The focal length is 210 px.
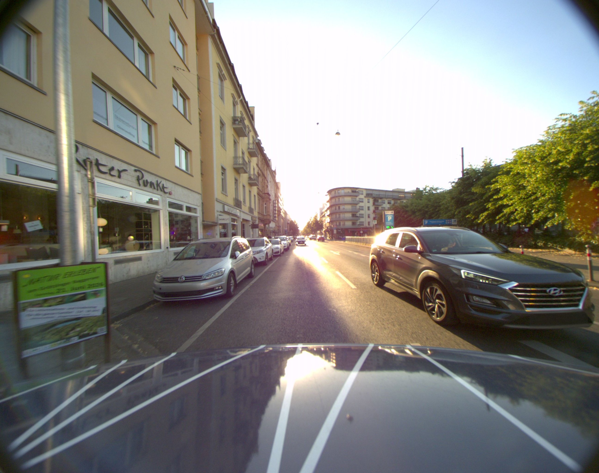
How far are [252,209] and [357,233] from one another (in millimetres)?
55725

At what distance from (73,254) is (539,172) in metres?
21.5

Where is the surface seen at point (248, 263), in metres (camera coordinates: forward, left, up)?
(7.73, 1.92, -0.90)

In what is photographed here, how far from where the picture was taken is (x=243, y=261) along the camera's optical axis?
692 centimetres

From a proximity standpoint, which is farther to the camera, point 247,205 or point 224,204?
point 247,205

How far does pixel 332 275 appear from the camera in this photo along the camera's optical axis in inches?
348

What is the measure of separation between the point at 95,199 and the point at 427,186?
207ft

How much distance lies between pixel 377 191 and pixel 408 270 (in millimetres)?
81483

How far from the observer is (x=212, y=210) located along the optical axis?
51.8 feet

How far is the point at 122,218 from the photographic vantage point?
13.3 metres

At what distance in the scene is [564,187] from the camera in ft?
37.0

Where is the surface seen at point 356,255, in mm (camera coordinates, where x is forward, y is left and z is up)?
(16921, -4448, -1324)

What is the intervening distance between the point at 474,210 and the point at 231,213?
2249 centimetres

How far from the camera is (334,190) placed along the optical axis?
75.7 m

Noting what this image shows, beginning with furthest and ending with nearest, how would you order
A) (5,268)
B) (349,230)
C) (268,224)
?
(349,230) > (268,224) > (5,268)

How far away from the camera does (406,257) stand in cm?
444

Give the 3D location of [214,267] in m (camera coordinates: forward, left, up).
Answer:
(5.38, 2.22, -0.73)

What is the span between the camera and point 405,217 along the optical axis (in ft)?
129

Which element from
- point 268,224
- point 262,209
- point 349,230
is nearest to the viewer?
point 262,209

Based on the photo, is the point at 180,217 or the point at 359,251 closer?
the point at 180,217

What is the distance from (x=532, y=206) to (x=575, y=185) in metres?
3.03

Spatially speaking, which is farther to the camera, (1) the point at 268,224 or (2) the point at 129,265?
(1) the point at 268,224

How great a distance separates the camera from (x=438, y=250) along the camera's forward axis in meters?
5.16
